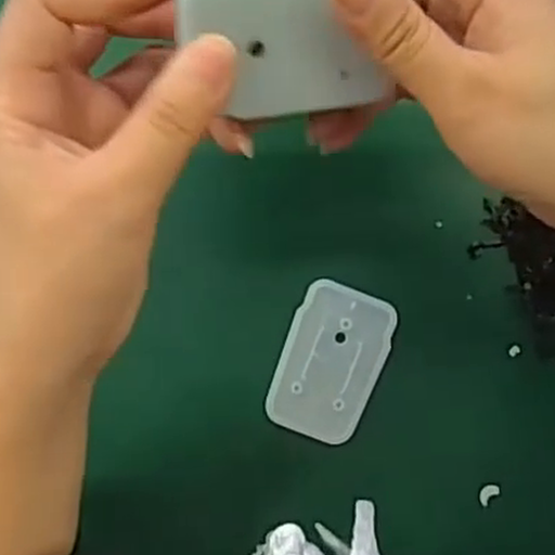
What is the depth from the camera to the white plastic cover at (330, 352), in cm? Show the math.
Edges: (359, 291), (302, 436)
Physical size across the line of sight: about 7.2 cm
Size in pixels = sqrt((359 - 302)^2 + (436 - 291)^2) = 156 px
Focal length: about 830 px
Depth = focal length * physical size / size in pixels = 830 * 7.2 / 156 = 38.3 cm
